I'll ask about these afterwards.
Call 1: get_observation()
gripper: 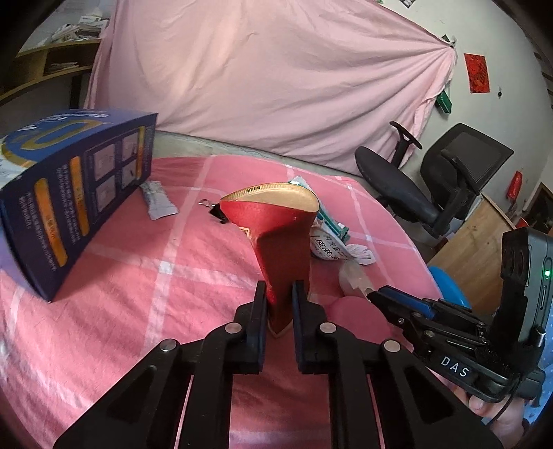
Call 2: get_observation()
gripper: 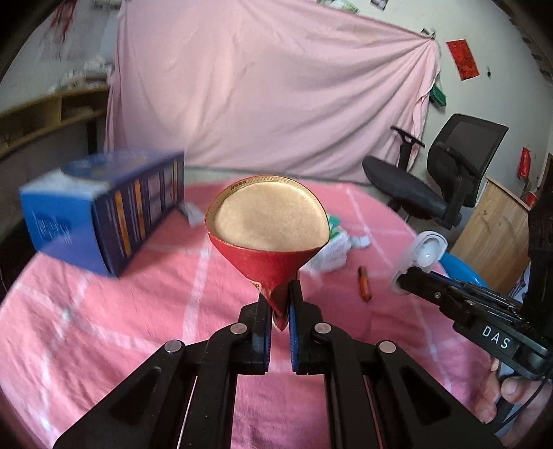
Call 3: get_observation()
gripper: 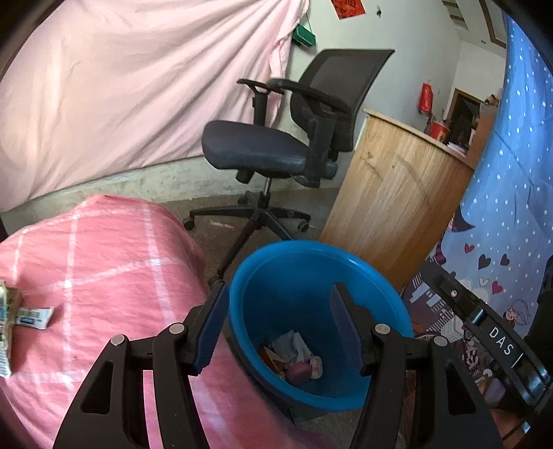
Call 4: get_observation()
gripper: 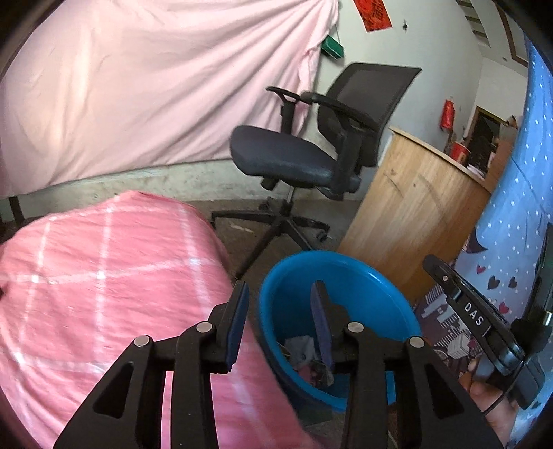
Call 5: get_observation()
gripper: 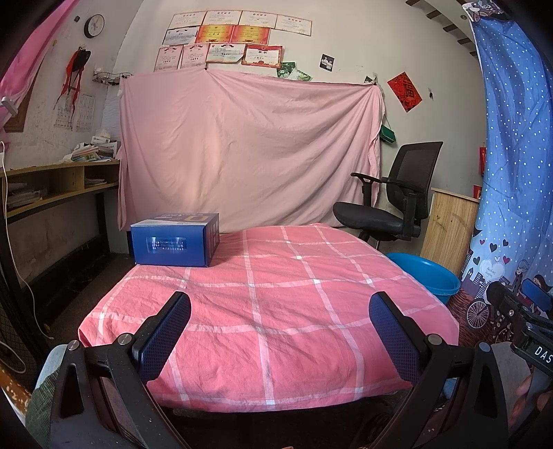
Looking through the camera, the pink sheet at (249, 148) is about 1.302 meters away.
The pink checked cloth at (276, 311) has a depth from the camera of 0.273 meters.
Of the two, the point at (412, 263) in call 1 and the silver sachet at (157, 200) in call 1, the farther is the point at (412, 263) in call 1.
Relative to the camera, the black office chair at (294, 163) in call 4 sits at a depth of 0.579 meters.
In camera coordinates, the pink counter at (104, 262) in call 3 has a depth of 0.162 meters.
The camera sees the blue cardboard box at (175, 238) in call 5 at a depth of 0.330 meters.
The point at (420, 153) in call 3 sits 0.452 meters from the camera.
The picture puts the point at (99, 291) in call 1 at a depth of 0.091 meters.
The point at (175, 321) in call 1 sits 0.102 meters from the camera.
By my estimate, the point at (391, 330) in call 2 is 0.155 meters from the camera.
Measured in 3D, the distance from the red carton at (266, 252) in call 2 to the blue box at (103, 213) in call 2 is 0.124 meters.
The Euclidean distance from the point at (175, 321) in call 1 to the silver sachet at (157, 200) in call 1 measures 0.110 meters.
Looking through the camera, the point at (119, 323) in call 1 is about 0.085 meters away.
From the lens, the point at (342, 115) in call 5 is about 1.314 meters away.
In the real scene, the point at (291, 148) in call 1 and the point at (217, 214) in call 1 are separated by 1.022 meters, point to point.
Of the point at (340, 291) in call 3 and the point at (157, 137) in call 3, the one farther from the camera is the point at (157, 137) in call 3.
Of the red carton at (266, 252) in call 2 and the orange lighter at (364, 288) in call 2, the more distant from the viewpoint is the orange lighter.
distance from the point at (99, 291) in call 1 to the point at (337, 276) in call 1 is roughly 0.183 meters
